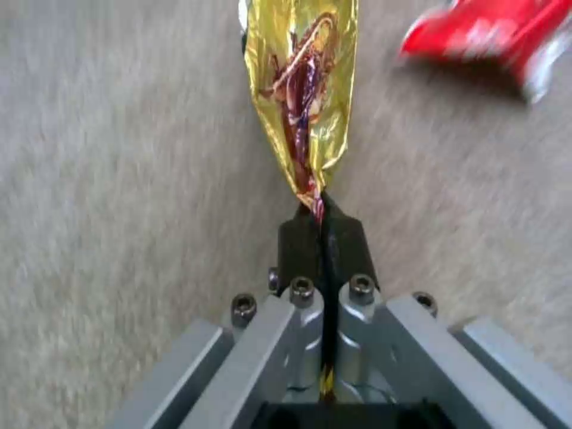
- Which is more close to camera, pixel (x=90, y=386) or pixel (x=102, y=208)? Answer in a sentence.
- Of the two, pixel (x=90, y=386) and pixel (x=102, y=208), the one nearest the camera is pixel (x=90, y=386).
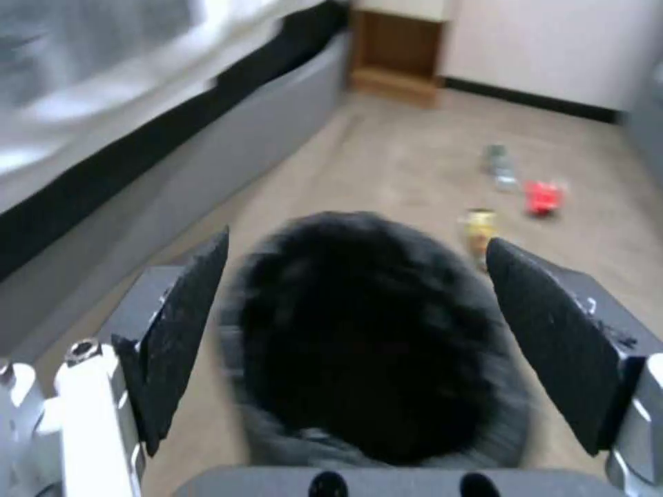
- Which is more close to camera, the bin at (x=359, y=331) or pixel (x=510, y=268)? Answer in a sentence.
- Of the two, the bin at (x=359, y=331) and pixel (x=510, y=268), the one nearest the camera is pixel (x=510, y=268).
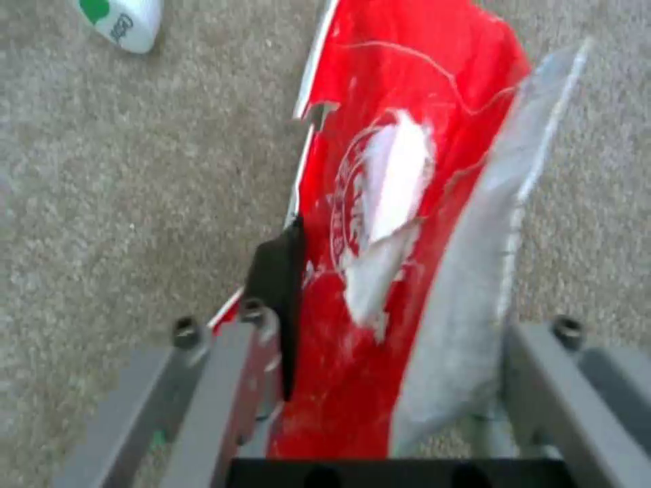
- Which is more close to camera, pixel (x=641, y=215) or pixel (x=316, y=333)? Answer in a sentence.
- Of the two, pixel (x=641, y=215) and pixel (x=316, y=333), the one nearest the camera is pixel (x=316, y=333).
